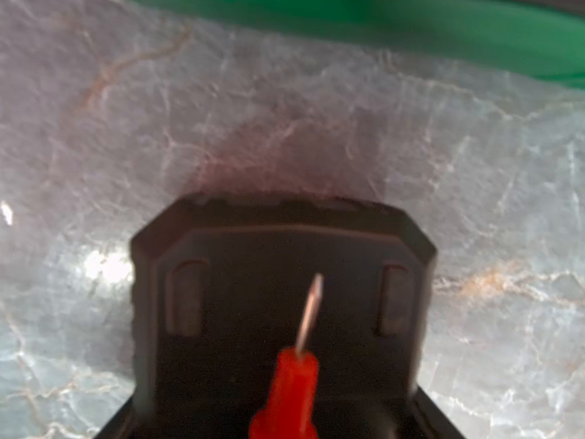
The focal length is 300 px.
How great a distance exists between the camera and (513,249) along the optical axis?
3.90 inches

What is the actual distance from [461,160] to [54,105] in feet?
0.347

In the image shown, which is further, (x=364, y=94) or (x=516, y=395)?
(x=516, y=395)

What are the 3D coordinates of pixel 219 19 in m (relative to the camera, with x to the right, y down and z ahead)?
(-0.017, -0.042, 0.066)

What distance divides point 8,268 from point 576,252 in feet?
0.568

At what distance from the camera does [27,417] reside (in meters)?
0.092

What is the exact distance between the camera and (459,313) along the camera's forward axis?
0.104 meters

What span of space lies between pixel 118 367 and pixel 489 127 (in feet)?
0.425

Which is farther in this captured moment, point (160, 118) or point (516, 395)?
point (516, 395)

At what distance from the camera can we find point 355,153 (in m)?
0.082

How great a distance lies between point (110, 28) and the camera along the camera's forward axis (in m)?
0.065

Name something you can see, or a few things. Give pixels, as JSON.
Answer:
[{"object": "black multimeter", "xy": [280, 254]}, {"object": "green-cased meter", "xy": [403, 11]}, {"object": "red probe", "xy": [288, 399]}]

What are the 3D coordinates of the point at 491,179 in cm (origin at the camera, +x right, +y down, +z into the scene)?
(5.8, -1.1, 9.0)

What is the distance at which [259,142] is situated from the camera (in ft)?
0.253

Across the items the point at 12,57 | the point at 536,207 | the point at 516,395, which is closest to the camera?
the point at 12,57

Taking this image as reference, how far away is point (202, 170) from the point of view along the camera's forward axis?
7.7cm

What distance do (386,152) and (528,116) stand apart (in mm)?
40

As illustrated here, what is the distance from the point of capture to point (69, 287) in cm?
8.1
